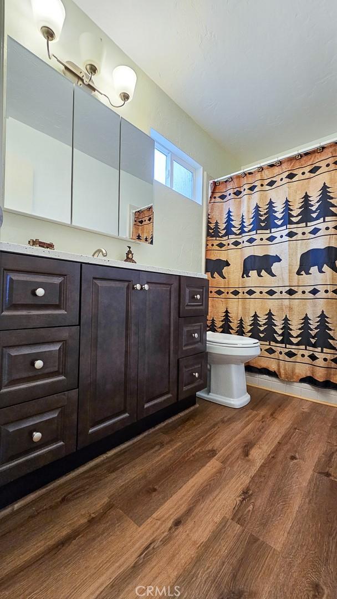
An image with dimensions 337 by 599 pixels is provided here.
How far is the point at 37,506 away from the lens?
2.96 feet

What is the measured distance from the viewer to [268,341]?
2102mm

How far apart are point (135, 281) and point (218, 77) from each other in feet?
5.42

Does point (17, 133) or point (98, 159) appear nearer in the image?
point (17, 133)

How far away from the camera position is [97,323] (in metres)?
1.06

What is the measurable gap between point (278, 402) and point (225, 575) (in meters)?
1.32

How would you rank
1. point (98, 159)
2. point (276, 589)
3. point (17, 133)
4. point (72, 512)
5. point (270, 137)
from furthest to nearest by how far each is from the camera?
point (270, 137) > point (98, 159) > point (17, 133) > point (72, 512) > point (276, 589)

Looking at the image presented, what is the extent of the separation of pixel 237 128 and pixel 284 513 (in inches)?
105

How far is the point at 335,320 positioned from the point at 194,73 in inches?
77.7

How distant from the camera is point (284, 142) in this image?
7.99 ft

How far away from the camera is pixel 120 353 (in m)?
1.15

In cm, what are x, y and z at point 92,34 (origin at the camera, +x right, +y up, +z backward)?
(-43, 152, -148)

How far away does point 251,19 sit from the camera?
1439mm

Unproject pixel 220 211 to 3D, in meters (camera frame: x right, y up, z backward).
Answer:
(0.49, 0.83, -2.41)

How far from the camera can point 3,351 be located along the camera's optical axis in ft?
2.66

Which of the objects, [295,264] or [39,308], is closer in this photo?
[39,308]

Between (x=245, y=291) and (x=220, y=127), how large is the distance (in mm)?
1467

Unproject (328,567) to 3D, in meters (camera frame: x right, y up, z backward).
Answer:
(0.44, -0.74, -0.71)

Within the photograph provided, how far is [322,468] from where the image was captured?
113 cm

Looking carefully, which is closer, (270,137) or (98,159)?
(98,159)

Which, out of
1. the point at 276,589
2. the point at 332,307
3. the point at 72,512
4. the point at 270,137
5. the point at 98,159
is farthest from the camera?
the point at 270,137

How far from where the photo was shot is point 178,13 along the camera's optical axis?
1.42 meters

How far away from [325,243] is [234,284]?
76 cm
